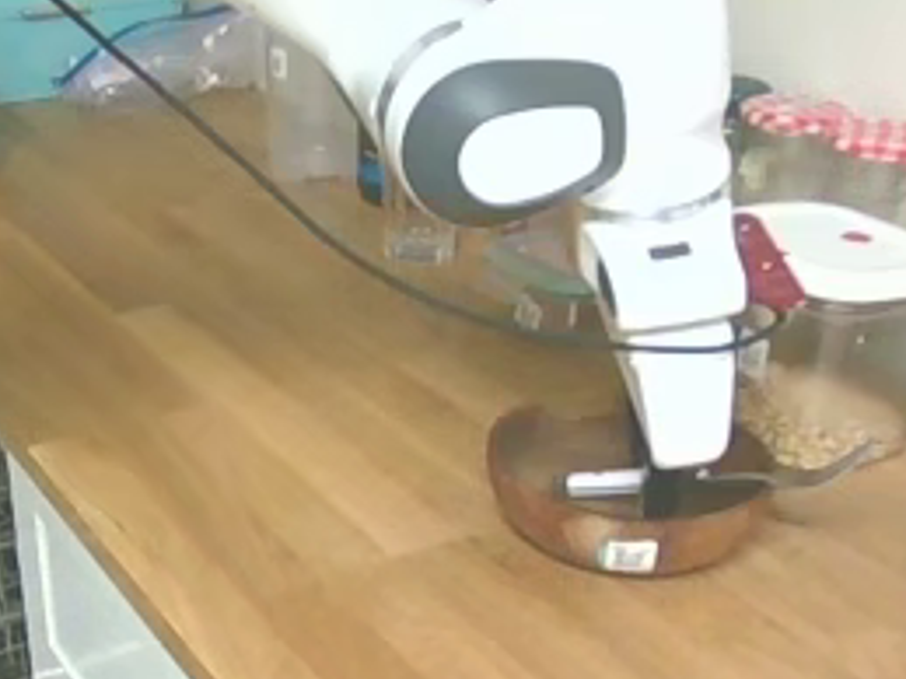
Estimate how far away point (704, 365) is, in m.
0.671
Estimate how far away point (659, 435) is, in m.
0.691
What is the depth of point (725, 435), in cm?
68.8
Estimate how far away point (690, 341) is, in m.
0.671
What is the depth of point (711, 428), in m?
0.686
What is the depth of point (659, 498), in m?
0.797
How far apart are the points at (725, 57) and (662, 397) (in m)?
0.165
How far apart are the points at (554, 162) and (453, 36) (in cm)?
7.8
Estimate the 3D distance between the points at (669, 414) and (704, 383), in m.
0.023
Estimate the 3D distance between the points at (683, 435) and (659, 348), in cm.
4.9
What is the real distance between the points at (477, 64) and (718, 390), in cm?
20.1
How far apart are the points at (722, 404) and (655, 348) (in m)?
0.044
